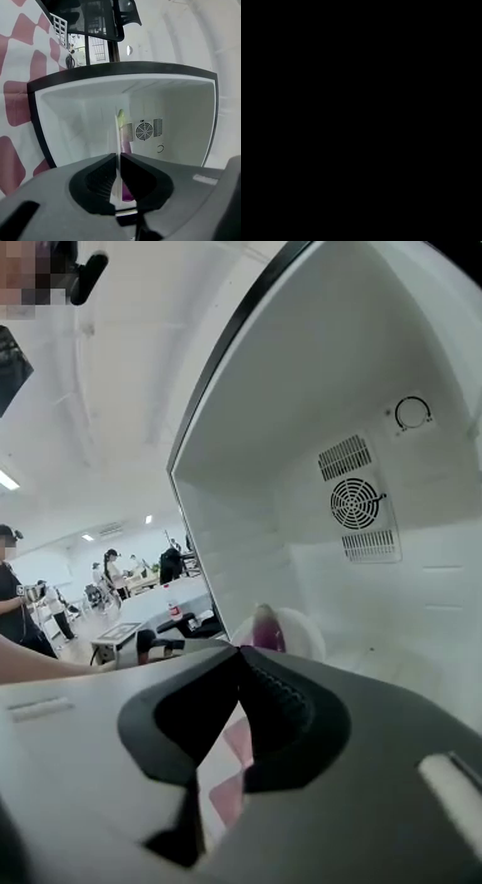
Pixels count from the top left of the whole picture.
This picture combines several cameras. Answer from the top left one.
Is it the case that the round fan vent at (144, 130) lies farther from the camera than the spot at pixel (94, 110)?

Yes.

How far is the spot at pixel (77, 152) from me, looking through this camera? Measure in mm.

Somewhere near 243 millimeters.

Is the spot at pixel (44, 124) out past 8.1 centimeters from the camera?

Yes.

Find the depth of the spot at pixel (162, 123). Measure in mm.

About 381 millimeters from the camera.

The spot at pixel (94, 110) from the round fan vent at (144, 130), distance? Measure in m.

Around 0.238 meters, point to point.

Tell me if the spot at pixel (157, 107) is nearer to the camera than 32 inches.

Yes.

